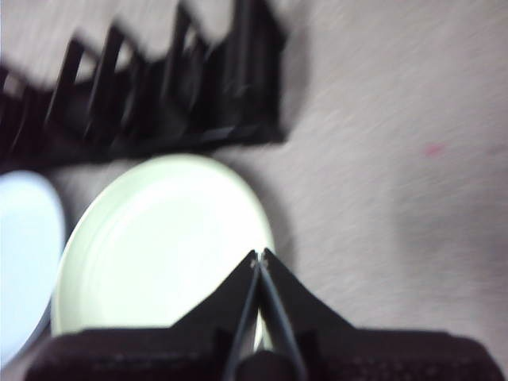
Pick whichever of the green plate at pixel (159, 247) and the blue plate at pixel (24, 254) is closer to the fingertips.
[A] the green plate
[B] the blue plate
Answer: [A] the green plate
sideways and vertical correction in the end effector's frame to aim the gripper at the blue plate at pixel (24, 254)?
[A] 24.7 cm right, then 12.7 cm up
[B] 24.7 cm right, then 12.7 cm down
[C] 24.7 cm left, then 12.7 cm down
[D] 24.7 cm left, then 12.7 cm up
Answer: [C] 24.7 cm left, then 12.7 cm down
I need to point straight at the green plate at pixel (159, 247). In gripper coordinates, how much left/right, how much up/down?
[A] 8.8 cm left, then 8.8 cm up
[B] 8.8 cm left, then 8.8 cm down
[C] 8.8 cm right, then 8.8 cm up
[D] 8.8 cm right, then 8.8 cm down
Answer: [B] 8.8 cm left, then 8.8 cm down
